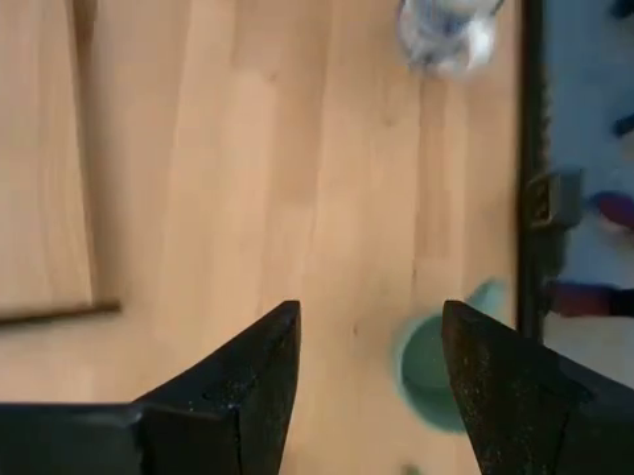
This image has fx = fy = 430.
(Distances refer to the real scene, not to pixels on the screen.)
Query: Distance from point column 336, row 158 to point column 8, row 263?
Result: 296 millimetres.
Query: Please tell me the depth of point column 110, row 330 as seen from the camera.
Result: 394 millimetres.
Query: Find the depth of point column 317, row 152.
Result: 414 millimetres.
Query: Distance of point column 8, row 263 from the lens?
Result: 360 millimetres.
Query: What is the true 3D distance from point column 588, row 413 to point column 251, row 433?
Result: 47 millimetres.
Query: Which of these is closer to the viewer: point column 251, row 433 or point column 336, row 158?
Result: Point column 251, row 433.
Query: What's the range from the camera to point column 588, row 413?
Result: 54 millimetres.
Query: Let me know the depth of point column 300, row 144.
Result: 415 millimetres.
